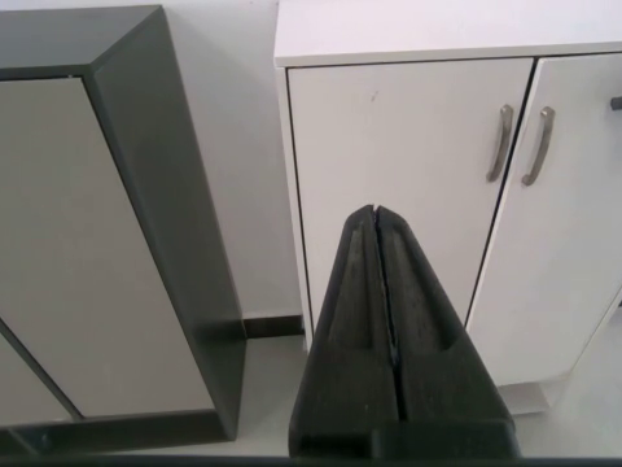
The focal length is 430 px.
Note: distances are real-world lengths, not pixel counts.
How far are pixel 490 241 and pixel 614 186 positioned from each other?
0.552 feet

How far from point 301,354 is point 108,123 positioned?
72.1cm

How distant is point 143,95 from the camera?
53.4 cm

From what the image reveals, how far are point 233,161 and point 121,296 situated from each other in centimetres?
30.2

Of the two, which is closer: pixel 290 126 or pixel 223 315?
pixel 290 126

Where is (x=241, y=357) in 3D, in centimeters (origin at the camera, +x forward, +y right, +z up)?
(99.5, -16.0, -28.8)

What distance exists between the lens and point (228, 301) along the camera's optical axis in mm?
904

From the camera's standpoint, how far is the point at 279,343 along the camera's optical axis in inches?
41.08

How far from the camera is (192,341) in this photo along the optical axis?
0.679 meters

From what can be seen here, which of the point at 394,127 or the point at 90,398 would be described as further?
the point at 90,398

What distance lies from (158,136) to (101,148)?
0.118 metres

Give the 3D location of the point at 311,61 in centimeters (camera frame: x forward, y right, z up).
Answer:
(41.1, 0.1, 16.6)

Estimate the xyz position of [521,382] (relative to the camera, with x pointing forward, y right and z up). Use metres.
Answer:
(0.816, 0.424, -0.299)

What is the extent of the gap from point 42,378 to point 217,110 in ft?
1.694

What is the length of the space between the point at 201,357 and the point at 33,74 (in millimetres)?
467

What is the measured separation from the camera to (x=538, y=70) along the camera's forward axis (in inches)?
16.43

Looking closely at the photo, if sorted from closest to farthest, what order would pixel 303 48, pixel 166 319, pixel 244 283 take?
pixel 303 48
pixel 166 319
pixel 244 283

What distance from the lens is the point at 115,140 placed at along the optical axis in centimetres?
46.4

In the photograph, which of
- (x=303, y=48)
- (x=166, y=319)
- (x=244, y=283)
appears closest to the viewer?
(x=303, y=48)

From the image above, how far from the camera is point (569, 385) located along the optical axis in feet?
2.966

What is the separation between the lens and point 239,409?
93.2cm

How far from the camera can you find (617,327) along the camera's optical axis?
38.84 inches

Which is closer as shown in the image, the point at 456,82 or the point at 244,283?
the point at 456,82
